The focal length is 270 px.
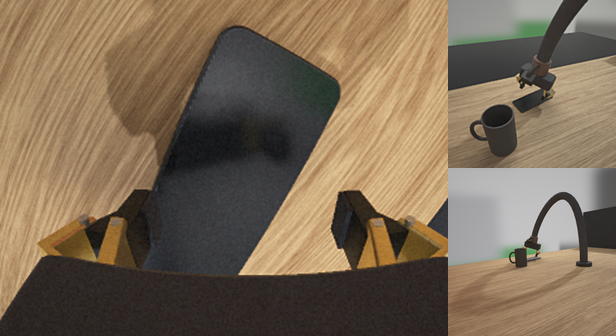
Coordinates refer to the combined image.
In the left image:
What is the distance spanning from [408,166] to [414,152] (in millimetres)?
13

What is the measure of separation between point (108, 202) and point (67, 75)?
7.4 centimetres

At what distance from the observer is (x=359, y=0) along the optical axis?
12.1cm

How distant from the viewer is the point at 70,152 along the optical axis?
0.132 m

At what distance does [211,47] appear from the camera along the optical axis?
0.122m

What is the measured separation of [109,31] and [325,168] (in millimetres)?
145

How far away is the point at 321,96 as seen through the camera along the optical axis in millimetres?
134

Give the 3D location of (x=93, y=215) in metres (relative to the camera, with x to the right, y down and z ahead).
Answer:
(-0.079, 0.029, 0.150)

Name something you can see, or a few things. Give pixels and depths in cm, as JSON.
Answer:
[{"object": "phone", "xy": [236, 152], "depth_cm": 14.0}]

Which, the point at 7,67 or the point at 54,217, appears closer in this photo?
the point at 7,67

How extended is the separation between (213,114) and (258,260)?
114 mm

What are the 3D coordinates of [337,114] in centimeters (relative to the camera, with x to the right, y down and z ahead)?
(6.7, -3.1, 15.0)

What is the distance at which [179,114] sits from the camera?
0.135 metres

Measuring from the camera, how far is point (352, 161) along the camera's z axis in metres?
0.167

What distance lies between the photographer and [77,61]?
0.372 feet

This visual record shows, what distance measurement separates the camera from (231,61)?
119 mm
